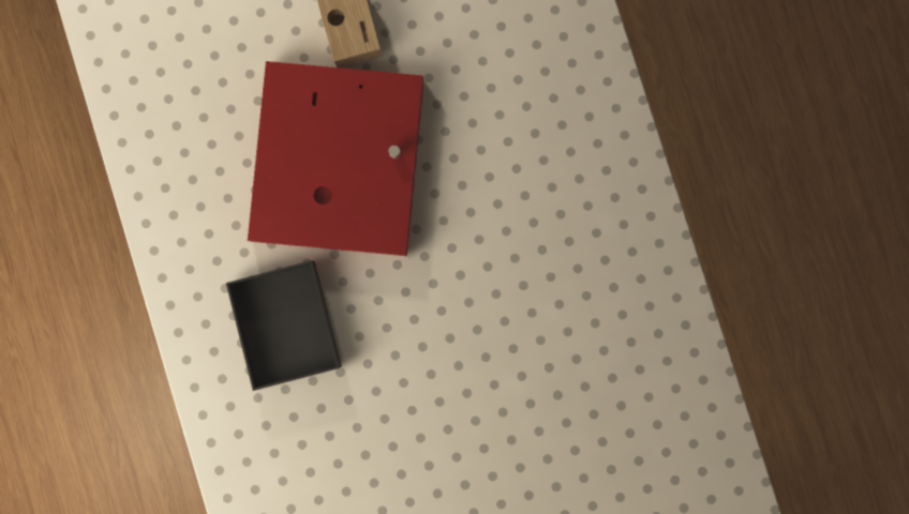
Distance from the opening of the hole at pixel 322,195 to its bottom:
0.7 cm
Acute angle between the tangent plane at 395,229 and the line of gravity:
90°
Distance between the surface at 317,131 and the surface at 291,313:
21.5 cm
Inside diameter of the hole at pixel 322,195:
2.2 cm
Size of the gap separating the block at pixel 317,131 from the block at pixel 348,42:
0.5 cm
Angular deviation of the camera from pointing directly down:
2°
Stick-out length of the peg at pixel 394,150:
1.5 cm
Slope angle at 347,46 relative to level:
0°
